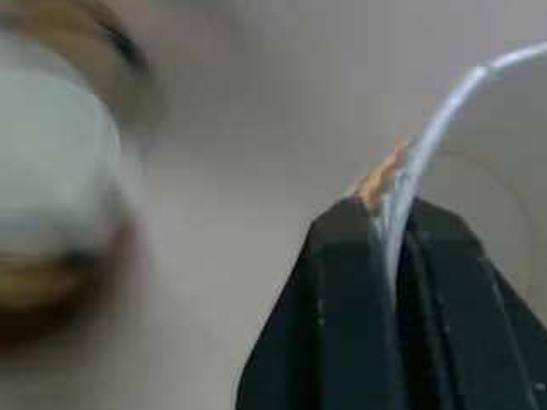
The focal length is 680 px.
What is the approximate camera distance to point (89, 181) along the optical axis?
0.760ft

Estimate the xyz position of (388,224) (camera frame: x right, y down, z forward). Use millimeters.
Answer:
(13, 2, 78)

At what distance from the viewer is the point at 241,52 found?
38.6cm

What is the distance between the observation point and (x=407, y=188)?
0.078 meters

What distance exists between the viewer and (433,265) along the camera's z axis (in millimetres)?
71

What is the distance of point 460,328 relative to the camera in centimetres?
6.5

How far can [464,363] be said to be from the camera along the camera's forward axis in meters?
0.062

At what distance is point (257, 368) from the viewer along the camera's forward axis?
2.66 inches

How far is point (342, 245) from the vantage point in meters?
0.074

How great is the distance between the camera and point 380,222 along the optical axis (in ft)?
0.258
